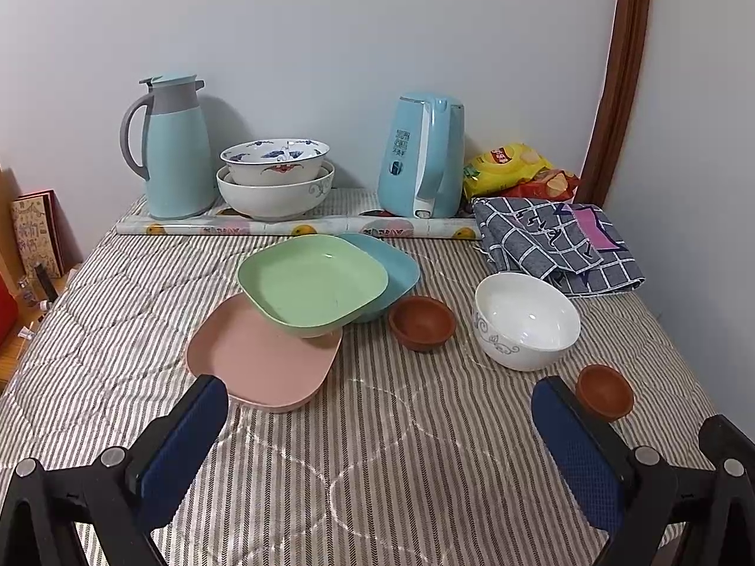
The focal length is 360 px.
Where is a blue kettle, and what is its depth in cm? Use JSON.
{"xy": [424, 156], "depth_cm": 52.7}
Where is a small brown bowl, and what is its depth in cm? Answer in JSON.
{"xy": [421, 322], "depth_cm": 39.8}
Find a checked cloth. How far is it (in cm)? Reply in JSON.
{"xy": [555, 242], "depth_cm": 52.2}
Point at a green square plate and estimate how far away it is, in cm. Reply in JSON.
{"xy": [314, 285], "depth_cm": 39.8}
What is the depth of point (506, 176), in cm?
61.4
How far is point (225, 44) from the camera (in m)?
0.51
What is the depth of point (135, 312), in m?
0.37
